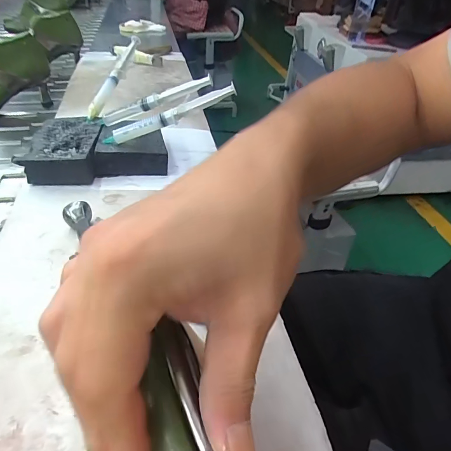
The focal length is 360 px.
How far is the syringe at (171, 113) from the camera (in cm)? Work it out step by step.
Edge pixels: (104, 143), (236, 89)
Physical size ≈ 16.6 cm
Apparent size = sqrt((236 - 104)^2 + (143 - 89)^2) = 143 px
Distance = focal length * physical size / apparent size = 360 * 16.6 / 143 = 41.8 cm
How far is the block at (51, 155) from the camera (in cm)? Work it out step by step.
Edge pixels: (11, 159), (94, 159)
Physical size ≈ 10.6 cm
Apparent size = 94 - 11 = 83 px
Distance = focal length * physical size / apparent size = 360 * 10.6 / 83 = 46.0 cm
